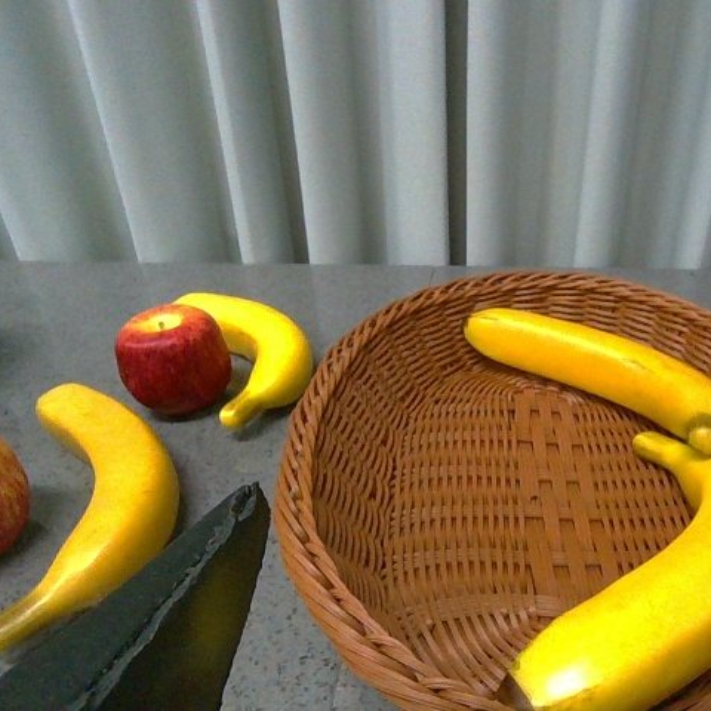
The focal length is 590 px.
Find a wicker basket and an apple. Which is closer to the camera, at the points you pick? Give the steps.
Wicker basket: at (461, 495), depth ≈ 30.9 cm
Apple: at (175, 362), depth ≈ 36.3 cm
Comparison: 30.9 < 36.3
Closer to the camera: wicker basket
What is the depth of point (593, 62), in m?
0.55
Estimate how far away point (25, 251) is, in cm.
65.8
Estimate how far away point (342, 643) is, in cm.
17.8
